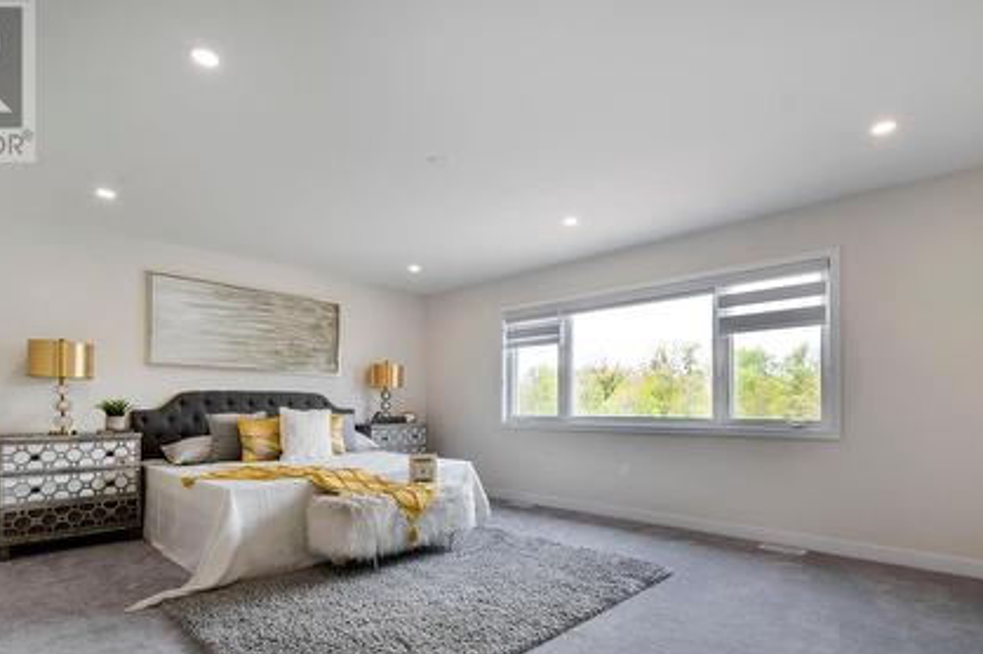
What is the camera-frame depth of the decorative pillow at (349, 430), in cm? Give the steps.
Edge pixels: (347, 413), (352, 451)
True size across the view ~ 35.6 cm
Apparent size = sqrt((352 - 347)**2 + (451 - 413)**2) = 38 px
Focal length ~ 510 px
Distance from the camera = focal length * true size / apparent size = 510 * 35.6 / 38 = 477.8 cm
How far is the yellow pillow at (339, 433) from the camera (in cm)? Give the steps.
Edge pixels: (337, 413), (339, 454)
True size across the view ~ 35.7 cm
Apparent size = sqrt((339 - 337)**2 + (454 - 413)**2) = 41 px
Distance from the camera = focal length * true size / apparent size = 510 * 35.7 / 41 = 444.1 cm
